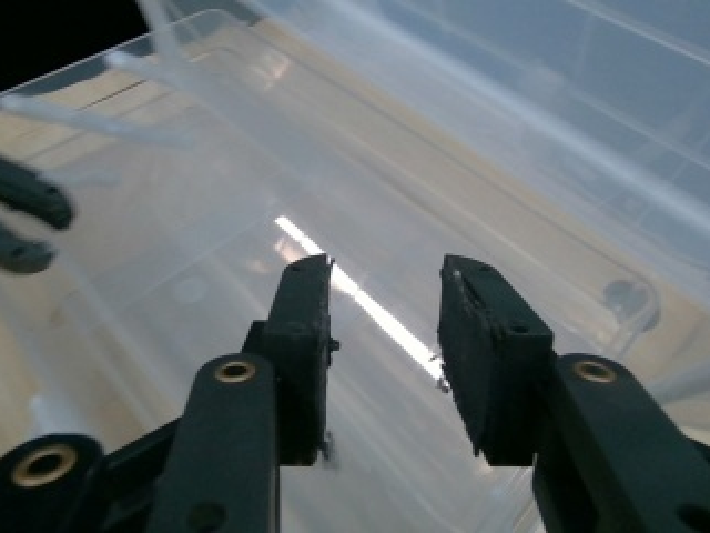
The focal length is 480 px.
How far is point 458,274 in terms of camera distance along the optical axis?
3.87 inches

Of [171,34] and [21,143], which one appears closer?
[21,143]

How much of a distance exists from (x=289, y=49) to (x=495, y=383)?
22.92 inches

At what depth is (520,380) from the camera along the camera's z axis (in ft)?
0.25

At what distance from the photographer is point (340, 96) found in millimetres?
533

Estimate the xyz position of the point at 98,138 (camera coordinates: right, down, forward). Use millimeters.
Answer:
(-246, -122, 454)

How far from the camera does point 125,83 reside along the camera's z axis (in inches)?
19.85

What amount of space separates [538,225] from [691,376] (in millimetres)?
169

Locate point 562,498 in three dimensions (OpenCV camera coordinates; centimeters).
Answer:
(3.0, 3.3, 6.9)

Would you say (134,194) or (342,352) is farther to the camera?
(134,194)

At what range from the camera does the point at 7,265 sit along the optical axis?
17.6 cm

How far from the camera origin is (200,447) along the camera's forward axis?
56mm

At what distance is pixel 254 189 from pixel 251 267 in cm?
8.7

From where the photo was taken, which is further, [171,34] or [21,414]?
[171,34]

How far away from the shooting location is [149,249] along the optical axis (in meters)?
0.39

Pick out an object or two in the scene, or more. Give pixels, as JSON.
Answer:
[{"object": "lid", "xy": [540, 134]}]

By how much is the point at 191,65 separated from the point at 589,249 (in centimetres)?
45.9

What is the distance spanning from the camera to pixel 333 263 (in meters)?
0.40
